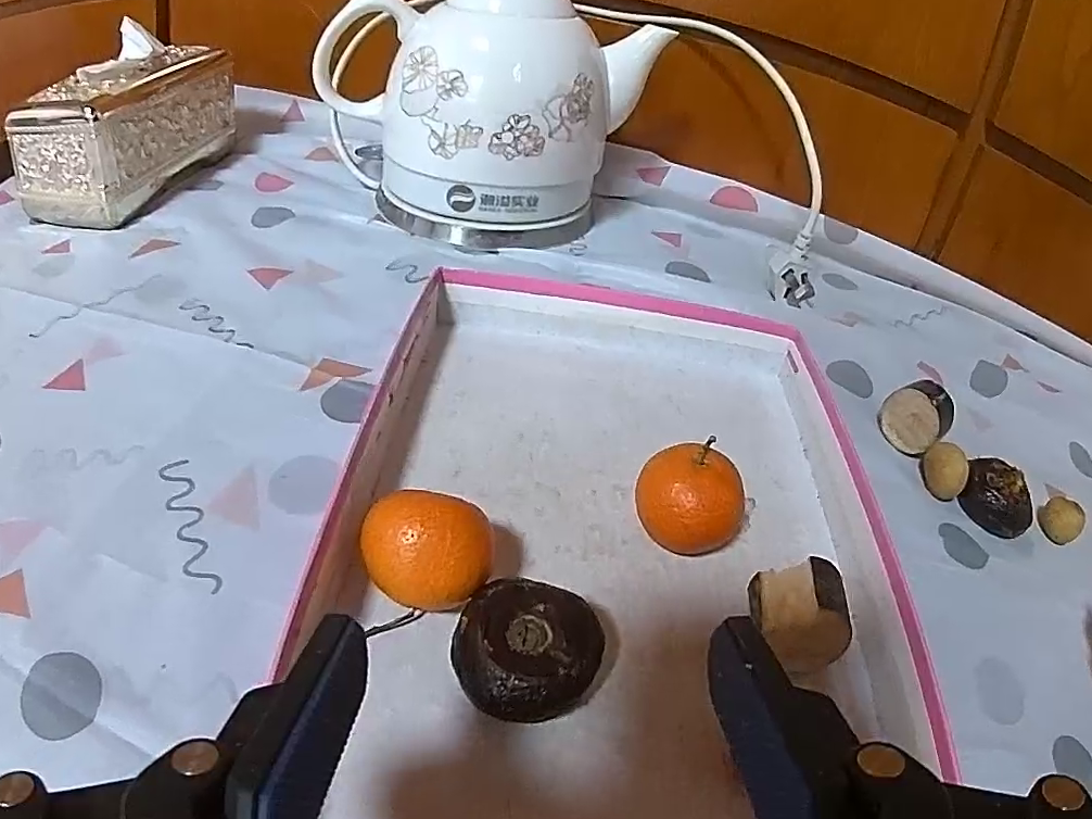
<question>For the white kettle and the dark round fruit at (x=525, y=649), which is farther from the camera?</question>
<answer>The white kettle.</answer>
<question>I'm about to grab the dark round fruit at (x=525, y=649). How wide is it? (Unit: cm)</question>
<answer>4.0 cm.</answer>
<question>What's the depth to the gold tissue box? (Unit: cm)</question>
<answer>34.6 cm.</answer>
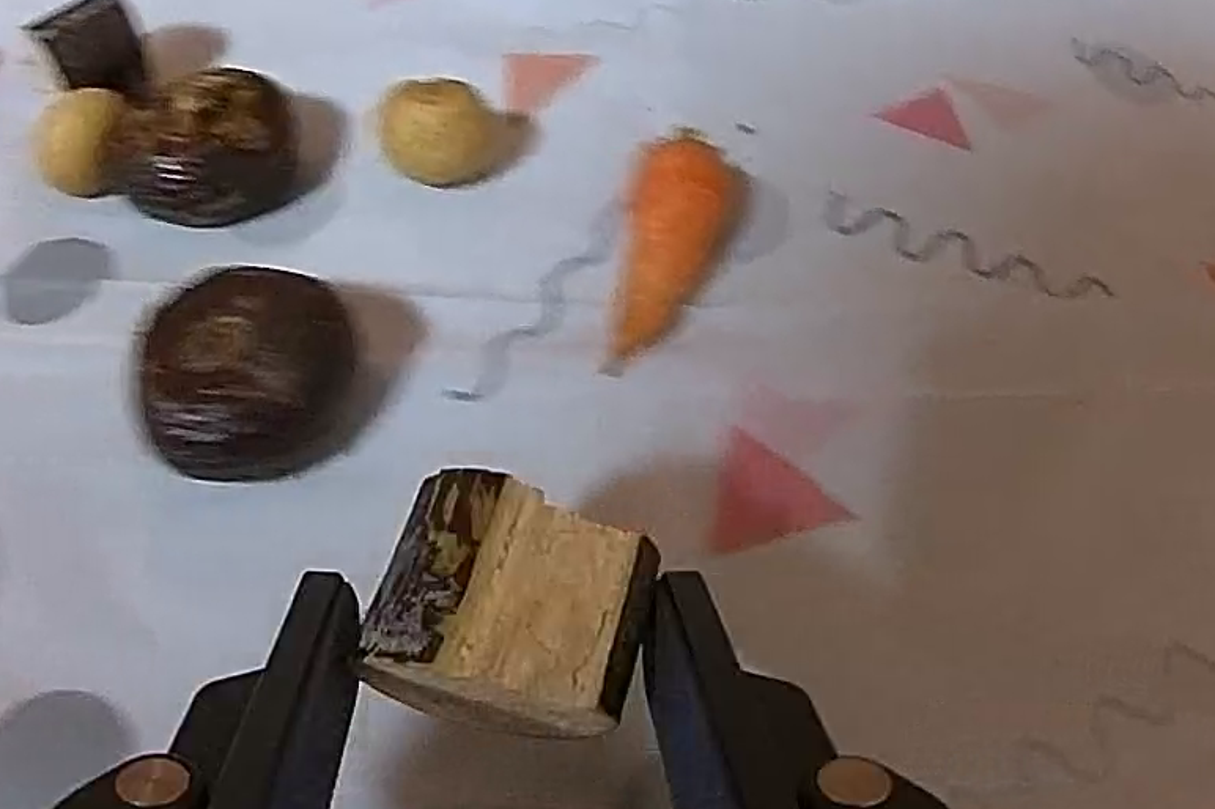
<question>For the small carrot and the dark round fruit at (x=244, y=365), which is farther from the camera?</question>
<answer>The small carrot.</answer>
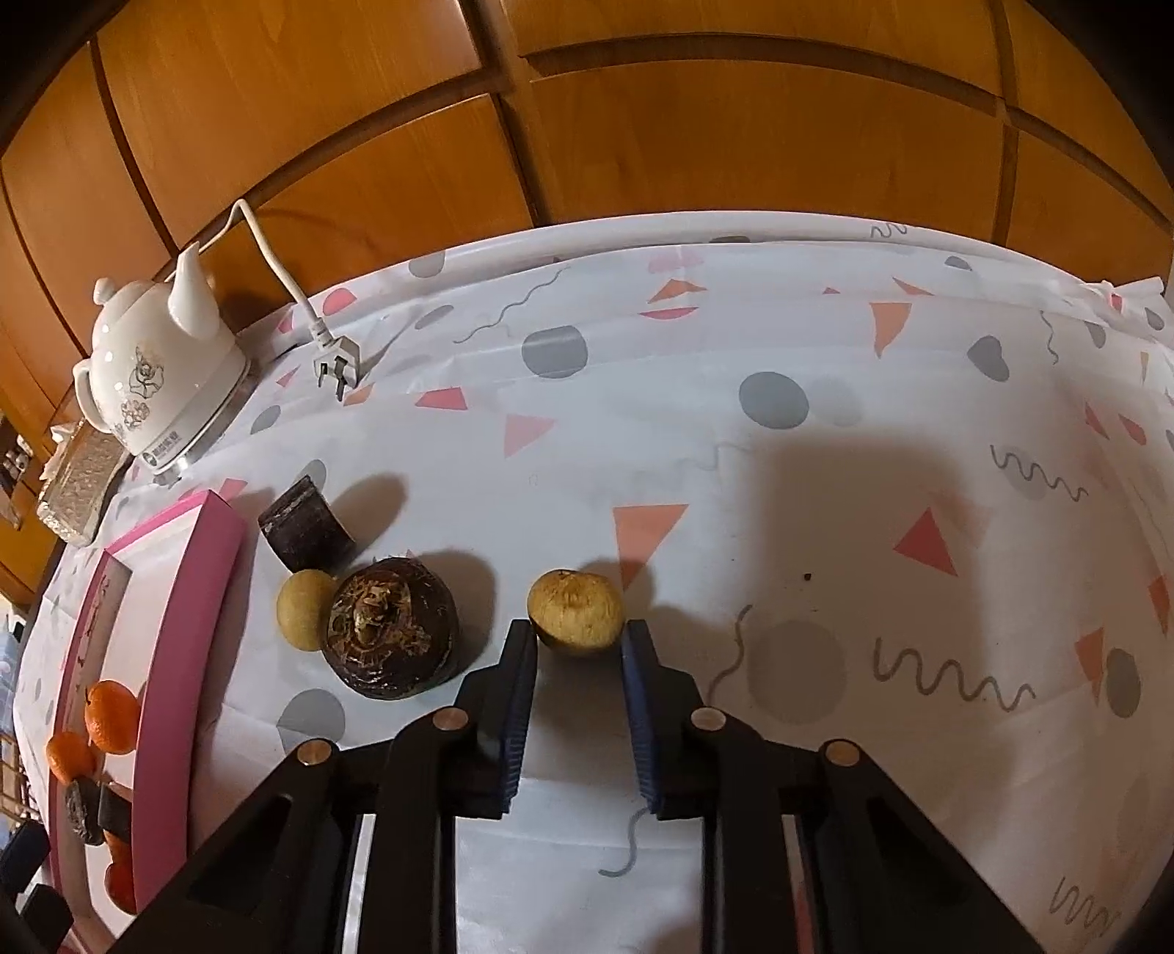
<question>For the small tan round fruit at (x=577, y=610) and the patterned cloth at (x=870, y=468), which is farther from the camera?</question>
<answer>The patterned cloth.</answer>
